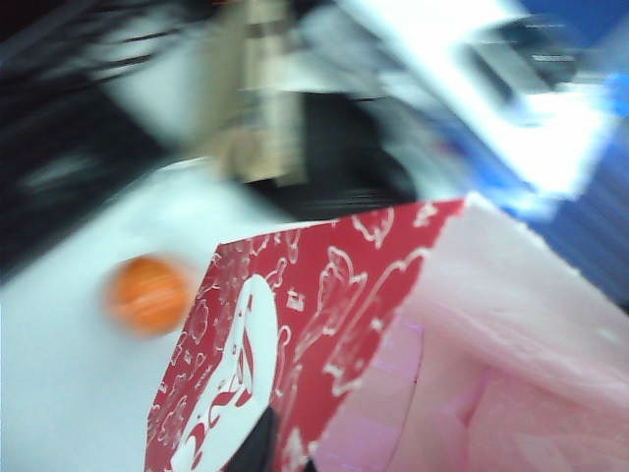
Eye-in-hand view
* **nearer item, the spot at (x=93, y=353) vs the spot at (x=181, y=135):** the spot at (x=93, y=353)
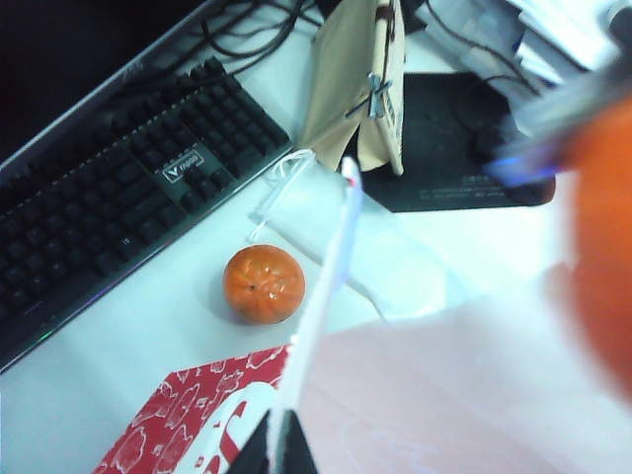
* **nearer item, the spot at (x=506, y=232) vs the spot at (x=128, y=229):** the spot at (x=128, y=229)
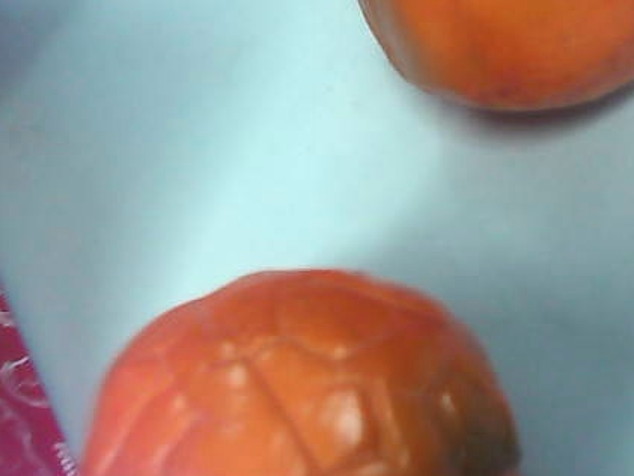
* **nearer item, the spot at (x=137, y=250) vs the spot at (x=29, y=173):** the spot at (x=137, y=250)
